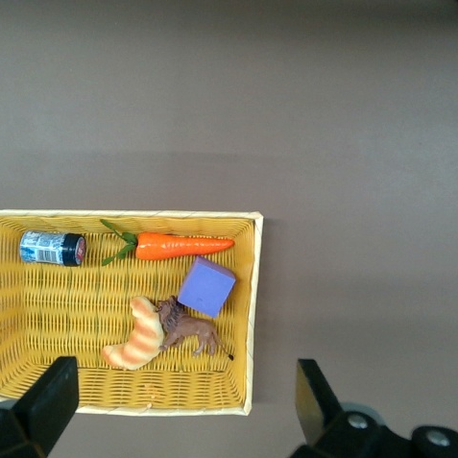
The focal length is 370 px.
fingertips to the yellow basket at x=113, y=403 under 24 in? Yes
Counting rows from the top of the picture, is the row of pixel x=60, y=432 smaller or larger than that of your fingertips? Larger
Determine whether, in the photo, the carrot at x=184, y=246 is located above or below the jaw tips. Above
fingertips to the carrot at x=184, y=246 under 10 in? No
